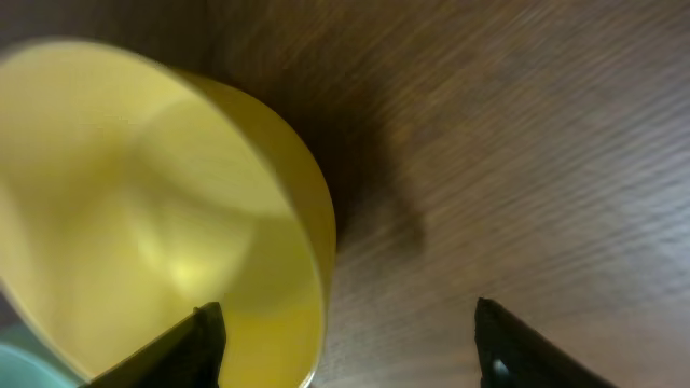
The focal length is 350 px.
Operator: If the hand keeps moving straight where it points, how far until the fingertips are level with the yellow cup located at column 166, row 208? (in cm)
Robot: 5.7 cm.
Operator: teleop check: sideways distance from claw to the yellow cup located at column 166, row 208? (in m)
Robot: Left: 0.073 m.
